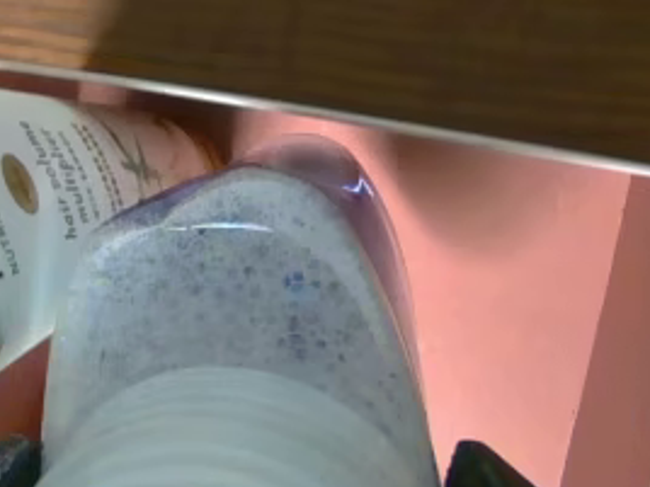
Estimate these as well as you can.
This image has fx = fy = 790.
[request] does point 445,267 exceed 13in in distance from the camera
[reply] No.
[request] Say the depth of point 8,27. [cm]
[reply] About 27.3cm.
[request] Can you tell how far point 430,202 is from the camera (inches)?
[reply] About 10.3in.
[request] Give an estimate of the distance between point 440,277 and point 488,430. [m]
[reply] About 0.054m.
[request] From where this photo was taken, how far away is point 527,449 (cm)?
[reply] About 27.1cm.
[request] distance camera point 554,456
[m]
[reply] About 0.270m.
